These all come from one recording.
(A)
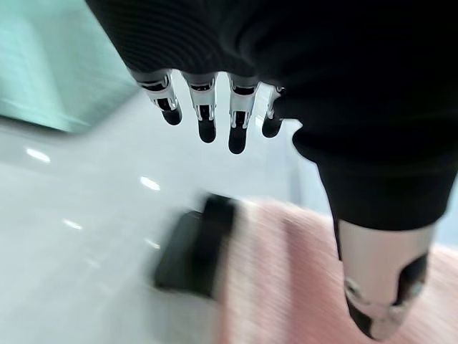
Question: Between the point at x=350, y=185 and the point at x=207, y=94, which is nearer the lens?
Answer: point at x=350, y=185

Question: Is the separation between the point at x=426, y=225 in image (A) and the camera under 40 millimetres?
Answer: no

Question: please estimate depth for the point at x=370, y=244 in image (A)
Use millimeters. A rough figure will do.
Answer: 72

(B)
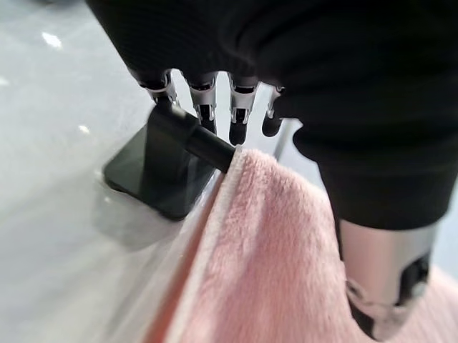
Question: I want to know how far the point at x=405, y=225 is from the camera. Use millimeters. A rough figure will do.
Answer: 61

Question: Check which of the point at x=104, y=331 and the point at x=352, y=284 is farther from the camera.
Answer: point at x=104, y=331

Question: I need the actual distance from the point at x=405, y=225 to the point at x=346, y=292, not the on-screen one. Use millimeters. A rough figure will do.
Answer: 47

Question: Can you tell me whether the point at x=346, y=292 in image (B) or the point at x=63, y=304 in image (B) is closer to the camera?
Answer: point at x=346, y=292 in image (B)

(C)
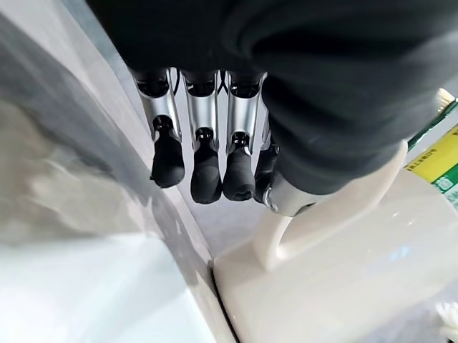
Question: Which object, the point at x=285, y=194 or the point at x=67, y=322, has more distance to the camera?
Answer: point at x=285, y=194

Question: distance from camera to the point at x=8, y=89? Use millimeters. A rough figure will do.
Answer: 65

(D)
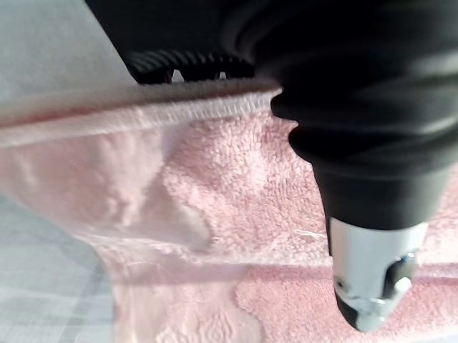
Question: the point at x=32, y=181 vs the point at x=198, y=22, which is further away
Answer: point at x=32, y=181

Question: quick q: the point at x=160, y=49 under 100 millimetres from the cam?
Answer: yes

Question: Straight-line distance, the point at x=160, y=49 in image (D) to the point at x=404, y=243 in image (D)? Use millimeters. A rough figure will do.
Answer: 95

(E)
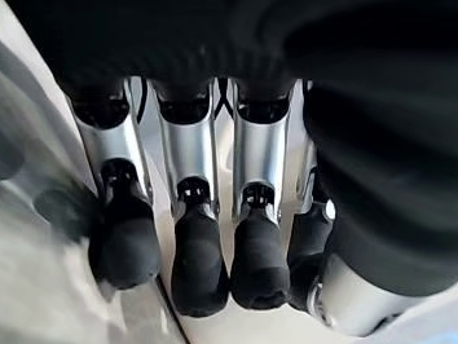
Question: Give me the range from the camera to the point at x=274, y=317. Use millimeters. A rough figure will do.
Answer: 154

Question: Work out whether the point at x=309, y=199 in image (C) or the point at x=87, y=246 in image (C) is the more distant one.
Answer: point at x=309, y=199 in image (C)

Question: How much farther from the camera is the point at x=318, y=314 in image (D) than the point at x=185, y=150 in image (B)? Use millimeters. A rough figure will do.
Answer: 44

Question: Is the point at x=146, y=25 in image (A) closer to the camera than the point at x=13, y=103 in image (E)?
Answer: yes

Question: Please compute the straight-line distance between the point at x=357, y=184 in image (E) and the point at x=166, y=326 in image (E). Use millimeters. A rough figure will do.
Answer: 104

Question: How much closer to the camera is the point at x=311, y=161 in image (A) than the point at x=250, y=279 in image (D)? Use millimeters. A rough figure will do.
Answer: 117

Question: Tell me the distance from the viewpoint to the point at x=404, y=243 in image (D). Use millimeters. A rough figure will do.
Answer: 67

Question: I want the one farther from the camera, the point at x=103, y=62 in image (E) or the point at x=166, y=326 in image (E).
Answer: point at x=166, y=326 in image (E)

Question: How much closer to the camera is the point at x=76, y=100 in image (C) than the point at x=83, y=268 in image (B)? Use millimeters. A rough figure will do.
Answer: 27

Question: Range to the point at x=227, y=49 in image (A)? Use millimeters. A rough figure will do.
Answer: 71

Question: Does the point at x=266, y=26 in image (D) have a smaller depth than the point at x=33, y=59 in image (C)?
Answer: yes

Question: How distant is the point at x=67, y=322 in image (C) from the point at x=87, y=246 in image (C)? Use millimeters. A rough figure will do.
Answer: 20

